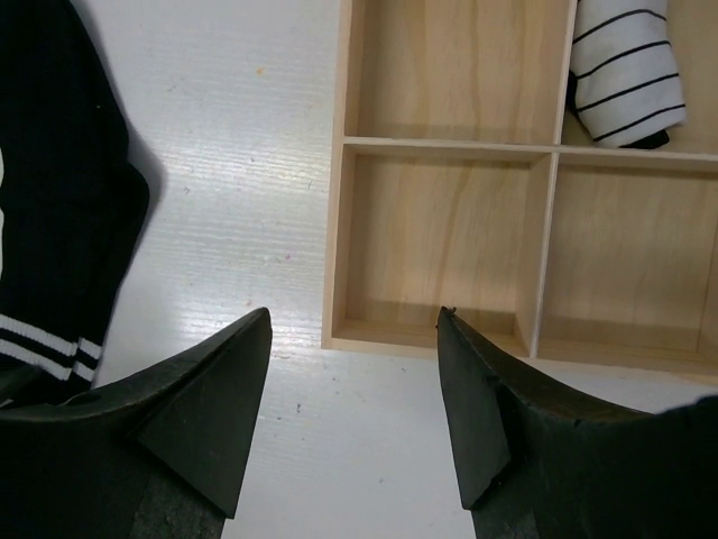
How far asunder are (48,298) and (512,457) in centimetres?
34.6

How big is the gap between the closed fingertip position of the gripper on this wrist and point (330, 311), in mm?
92

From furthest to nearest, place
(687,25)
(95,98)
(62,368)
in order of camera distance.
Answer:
1. (62,368)
2. (95,98)
3. (687,25)

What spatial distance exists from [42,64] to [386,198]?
243 millimetres

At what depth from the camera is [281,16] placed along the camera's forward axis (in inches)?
10.76

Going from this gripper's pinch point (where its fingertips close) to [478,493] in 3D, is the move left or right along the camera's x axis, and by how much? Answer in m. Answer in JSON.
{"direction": "right", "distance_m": 0.029}

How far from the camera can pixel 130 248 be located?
0.300 m

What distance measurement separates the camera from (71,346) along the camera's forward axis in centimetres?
31.4

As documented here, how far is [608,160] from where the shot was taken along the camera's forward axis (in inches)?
9.04

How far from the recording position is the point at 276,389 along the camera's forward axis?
11.83 inches

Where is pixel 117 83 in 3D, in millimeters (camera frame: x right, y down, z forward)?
(-167, -122, 291)

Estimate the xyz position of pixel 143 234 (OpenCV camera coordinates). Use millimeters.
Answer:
(-154, -23, 300)

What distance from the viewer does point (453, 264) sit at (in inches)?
10.79

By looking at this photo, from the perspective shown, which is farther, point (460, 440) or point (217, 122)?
point (217, 122)

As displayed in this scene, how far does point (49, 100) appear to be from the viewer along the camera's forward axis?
289 mm

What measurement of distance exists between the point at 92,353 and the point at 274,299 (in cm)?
14.2

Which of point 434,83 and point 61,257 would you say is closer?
point 434,83

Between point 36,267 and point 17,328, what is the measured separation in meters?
0.050

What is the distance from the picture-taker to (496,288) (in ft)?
0.894

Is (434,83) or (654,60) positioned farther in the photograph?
(434,83)

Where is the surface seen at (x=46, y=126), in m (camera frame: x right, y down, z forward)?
(-0.216, -0.095, 0.293)

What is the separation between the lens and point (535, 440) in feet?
0.203

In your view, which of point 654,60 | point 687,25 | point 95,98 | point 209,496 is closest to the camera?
point 209,496

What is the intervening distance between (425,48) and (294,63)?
0.268 ft

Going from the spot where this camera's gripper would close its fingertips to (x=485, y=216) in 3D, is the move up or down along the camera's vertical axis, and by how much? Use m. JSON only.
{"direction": "up", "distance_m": 0.050}

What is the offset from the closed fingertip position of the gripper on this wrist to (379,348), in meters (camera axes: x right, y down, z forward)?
(0.012, 0.025, 0.089)

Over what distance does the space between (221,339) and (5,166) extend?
298mm
